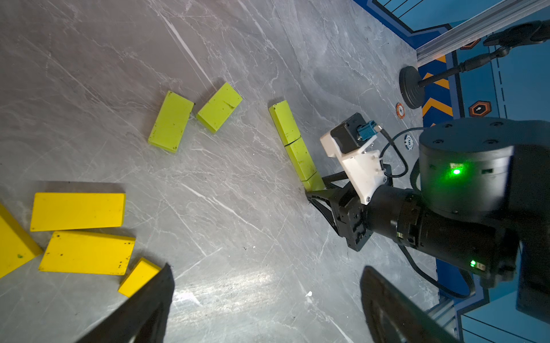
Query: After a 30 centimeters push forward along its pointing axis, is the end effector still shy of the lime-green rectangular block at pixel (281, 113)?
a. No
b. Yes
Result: a.
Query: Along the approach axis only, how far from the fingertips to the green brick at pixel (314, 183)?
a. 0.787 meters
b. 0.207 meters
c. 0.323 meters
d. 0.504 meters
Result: b.
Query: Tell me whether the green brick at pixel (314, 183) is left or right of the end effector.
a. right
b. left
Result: a.
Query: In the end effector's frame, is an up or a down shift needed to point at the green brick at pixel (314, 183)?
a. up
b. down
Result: b.
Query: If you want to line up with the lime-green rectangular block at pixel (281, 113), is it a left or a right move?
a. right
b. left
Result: a.
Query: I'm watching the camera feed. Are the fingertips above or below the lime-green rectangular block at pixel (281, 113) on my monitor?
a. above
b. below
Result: b.
